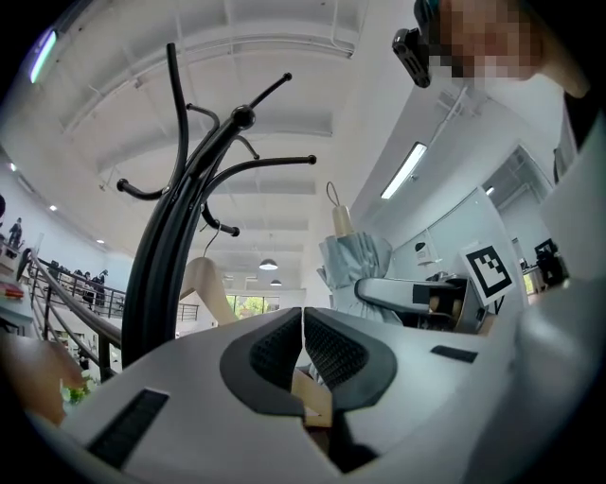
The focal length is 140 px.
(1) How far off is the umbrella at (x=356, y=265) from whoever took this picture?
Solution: 0.167 metres
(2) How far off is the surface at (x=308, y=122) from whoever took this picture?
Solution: 1.847 metres
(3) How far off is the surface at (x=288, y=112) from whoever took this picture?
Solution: 1.698 metres
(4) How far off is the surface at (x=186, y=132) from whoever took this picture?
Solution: 0.138 metres
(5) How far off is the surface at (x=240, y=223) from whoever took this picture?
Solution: 3.991 metres
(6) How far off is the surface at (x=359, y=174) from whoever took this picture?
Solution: 1.303 metres
